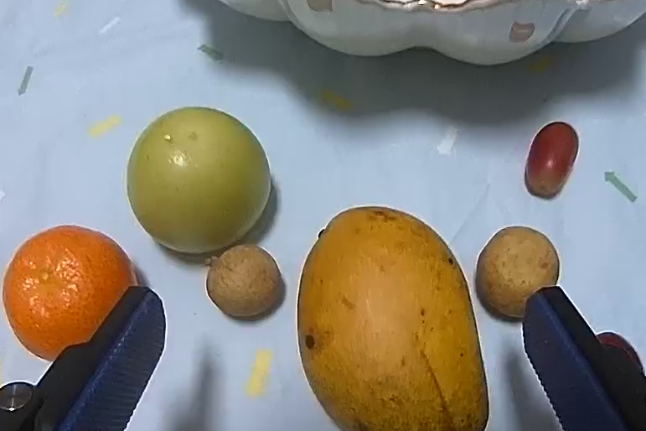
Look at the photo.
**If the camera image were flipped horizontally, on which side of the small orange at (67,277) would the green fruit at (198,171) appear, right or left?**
left

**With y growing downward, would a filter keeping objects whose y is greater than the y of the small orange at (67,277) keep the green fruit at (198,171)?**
no

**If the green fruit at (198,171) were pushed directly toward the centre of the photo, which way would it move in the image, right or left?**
right

